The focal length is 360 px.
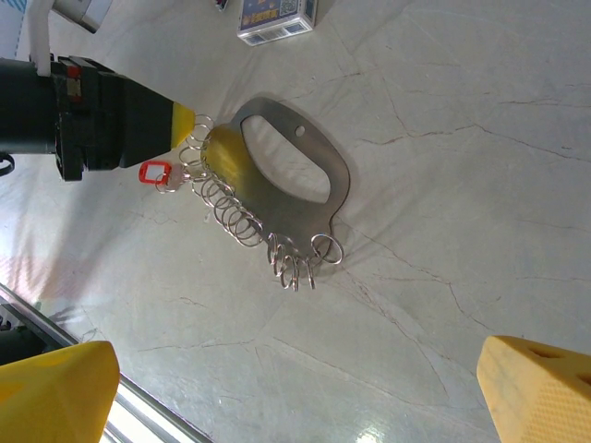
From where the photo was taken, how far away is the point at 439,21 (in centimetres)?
21.0

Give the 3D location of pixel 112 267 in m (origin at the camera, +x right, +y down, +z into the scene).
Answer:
(-0.182, 0.045, 0.368)

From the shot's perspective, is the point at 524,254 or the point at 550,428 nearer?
the point at 550,428

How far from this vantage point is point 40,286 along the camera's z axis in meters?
0.45

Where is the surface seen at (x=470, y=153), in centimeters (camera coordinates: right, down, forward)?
(9.6, -3.7, 19.4)

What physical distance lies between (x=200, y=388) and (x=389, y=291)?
0.566 feet

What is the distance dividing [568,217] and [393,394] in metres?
0.13

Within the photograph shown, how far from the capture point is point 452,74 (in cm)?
20.3

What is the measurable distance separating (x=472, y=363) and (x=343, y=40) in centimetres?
21.3

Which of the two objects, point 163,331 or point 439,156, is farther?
point 163,331

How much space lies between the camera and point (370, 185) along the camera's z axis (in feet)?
0.73

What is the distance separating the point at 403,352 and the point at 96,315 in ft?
1.04

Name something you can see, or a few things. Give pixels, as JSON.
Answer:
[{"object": "rings", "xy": [215, 197]}]

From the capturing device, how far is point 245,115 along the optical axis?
0.29 meters

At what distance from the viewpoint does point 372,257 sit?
21.8cm

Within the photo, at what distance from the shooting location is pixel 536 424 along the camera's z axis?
0.07 meters

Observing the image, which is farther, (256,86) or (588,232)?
(256,86)

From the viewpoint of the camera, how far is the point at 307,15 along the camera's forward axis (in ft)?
0.82
